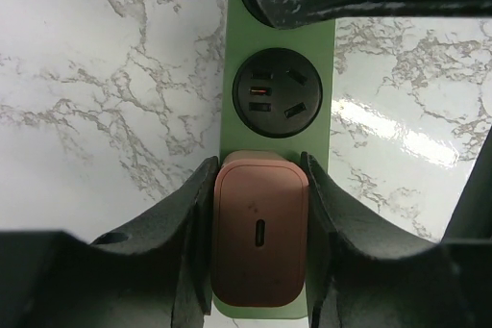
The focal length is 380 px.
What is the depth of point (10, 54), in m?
0.178
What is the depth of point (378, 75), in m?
0.187
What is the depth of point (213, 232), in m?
0.108
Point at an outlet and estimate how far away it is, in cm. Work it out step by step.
Location: (277, 92)
Opposite edges: (277, 48), (277, 138)
Apparent size = 138 − 48 = 90 px
True size ≈ 3.6 cm
Depth = focal length × true size ÷ apparent size = 380 × 3.6 ÷ 90 = 15.2 cm
